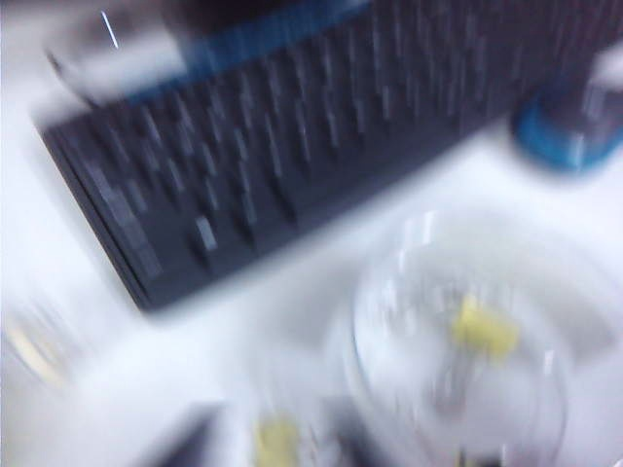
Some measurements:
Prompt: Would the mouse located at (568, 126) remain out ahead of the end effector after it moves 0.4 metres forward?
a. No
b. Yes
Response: a

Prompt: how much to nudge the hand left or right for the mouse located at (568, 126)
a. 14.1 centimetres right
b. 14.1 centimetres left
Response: a

